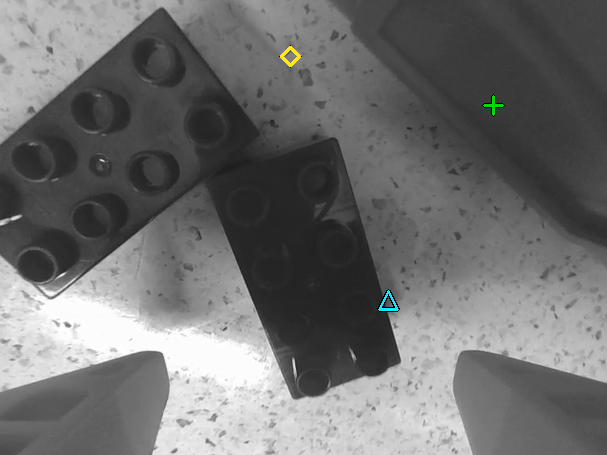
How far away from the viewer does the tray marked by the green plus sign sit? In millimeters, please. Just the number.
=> 66
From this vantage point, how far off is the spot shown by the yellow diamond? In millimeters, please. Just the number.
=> 96
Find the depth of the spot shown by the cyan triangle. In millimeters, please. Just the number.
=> 117
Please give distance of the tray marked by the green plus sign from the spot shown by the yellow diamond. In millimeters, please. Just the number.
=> 53
